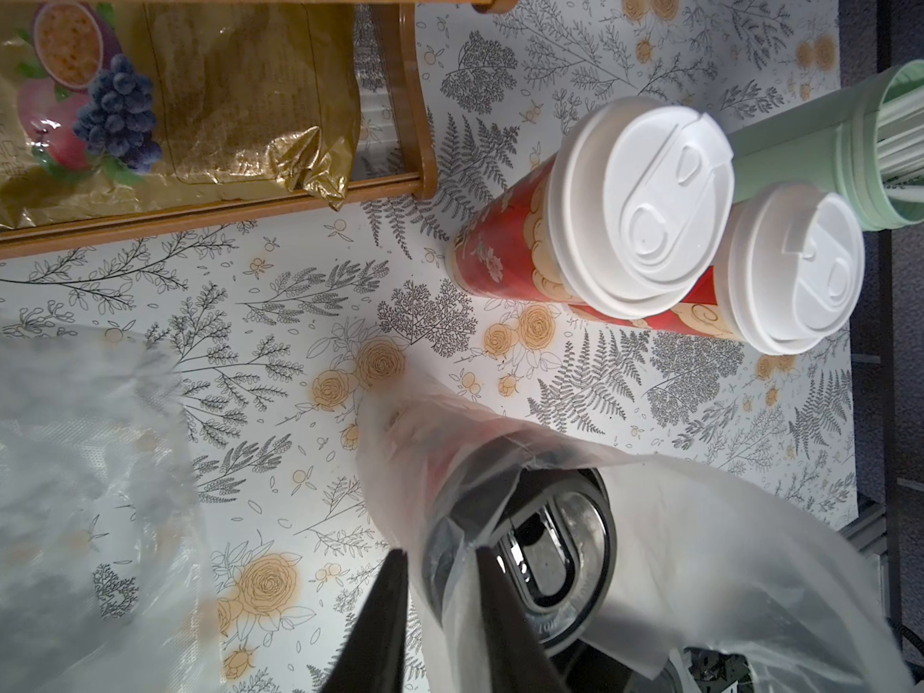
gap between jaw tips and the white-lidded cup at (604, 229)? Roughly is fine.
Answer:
0.13 meters.
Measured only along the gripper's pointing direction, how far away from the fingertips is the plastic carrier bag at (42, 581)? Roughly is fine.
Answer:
0.09 meters.
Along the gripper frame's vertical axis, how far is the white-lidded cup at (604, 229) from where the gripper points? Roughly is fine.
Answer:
Up: 0.06 meters.
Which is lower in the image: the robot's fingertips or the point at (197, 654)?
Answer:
The point at (197, 654).
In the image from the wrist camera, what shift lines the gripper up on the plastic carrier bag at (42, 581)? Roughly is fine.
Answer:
Left: 0.24 meters and down: 0.14 meters.
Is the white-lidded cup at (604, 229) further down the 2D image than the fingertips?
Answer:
No.
